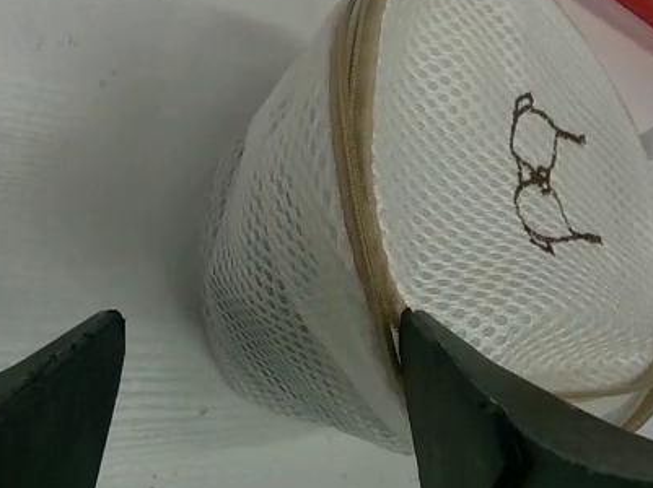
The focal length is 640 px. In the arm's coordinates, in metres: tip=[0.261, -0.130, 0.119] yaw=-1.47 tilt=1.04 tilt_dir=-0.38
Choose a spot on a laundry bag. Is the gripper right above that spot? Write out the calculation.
Laundry bag: pixel (445, 165)
Where the gripper would land: (93, 286)
Offset right in the image ~ 0.054 m
Offset up in the image ~ 0.040 m
Image right, in the arm's axes = (cos(yaw), sin(yaw)) = (cos(-1.47), sin(-1.47)) = (0.101, -0.995)
Image up, in the arm's axes = (-sin(yaw), cos(yaw)) = (0.995, 0.101)
Move = offset right * image right + offset up * image up = 0.054 * (0.101, -0.995) + 0.040 * (0.995, 0.101) = (0.045, -0.050) m
New position = tip + move = (0.261, -0.130) + (0.045, -0.050) = (0.306, -0.180) m
Distance to move = sqrt(0.045**2 + (-0.050)**2) = 0.067 m
Lined up (within 0.02 m)? 0.067 >= 0.02, so no
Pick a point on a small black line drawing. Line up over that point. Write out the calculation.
Small black line drawing: pixel (534, 176)
Where the gripper would land: (93, 286)
Offset right in the image ~ 0.096 m
Offset up in the image ~ 0.038 m
Image right, in the arm's axes = (cos(yaw), sin(yaw)) = (cos(-1.47), sin(-1.47)) = (0.101, -0.995)
Image up, in the arm's axes = (-sin(yaw), cos(yaw)) = (0.995, 0.101)
Move = offset right * image right + offset up * image up = 0.096 * (0.101, -0.995) + 0.038 * (0.995, 0.101) = (0.048, -0.092) m
New position = tip + move = (0.261, -0.130) + (0.048, -0.092) = (0.309, -0.222) m
Distance to move = sqrt(0.048**2 + (-0.092)**2) = 0.104 m
Lined up before the move (within 0.02 m)? 0.104 >= 0.02, so no
